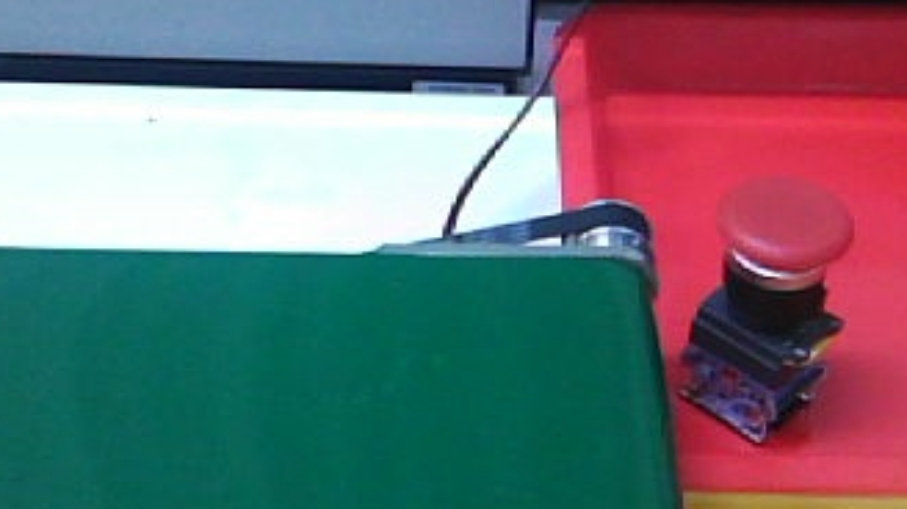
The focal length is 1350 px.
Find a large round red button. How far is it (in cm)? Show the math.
Location: (786, 225)
Edges: (720, 226), (853, 226)
Size in the image = 853 - 720 = 133 px
Real size ≈ 3.7 cm
Depth = focal length * real size / size in the image = 1350 * 3.7 / 133 = 37.6 cm
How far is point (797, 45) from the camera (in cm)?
54.7
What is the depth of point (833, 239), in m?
0.379
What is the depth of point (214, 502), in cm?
32.1
